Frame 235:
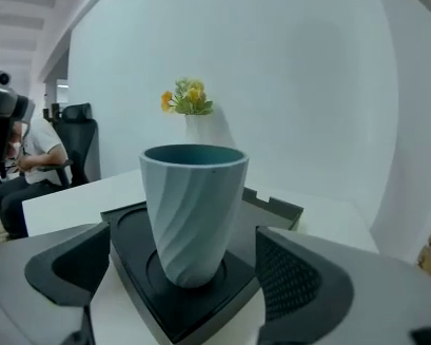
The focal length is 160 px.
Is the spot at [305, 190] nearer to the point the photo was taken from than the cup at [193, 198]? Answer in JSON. {"value": false}
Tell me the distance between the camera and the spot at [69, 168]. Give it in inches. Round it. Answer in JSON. {"value_in": 31}
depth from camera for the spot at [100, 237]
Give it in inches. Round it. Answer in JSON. {"value_in": 3}
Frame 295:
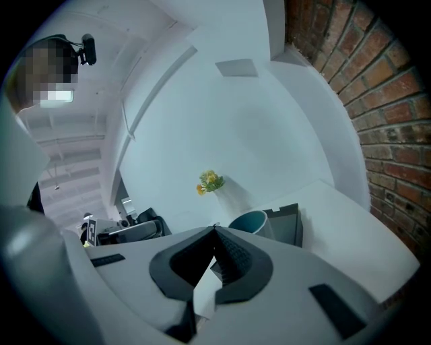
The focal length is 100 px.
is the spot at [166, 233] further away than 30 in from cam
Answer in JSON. {"value": true}
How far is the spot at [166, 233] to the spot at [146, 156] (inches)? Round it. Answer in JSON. {"value_in": 39}
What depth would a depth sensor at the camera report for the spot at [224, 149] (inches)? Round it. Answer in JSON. {"value_in": 25}
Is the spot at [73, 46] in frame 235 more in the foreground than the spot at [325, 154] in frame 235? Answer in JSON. {"value": false}
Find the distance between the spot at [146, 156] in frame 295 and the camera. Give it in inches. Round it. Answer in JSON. {"value_in": 40}
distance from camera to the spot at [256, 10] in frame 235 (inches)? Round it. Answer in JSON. {"value_in": 15}
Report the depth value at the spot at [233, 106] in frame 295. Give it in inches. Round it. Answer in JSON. {"value_in": 22}
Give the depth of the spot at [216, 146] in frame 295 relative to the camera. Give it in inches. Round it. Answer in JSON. {"value_in": 26}
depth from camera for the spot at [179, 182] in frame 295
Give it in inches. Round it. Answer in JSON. {"value_in": 34}
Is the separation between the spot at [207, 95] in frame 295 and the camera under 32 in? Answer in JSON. {"value": true}
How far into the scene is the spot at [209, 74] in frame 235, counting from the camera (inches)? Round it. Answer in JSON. {"value_in": 21}
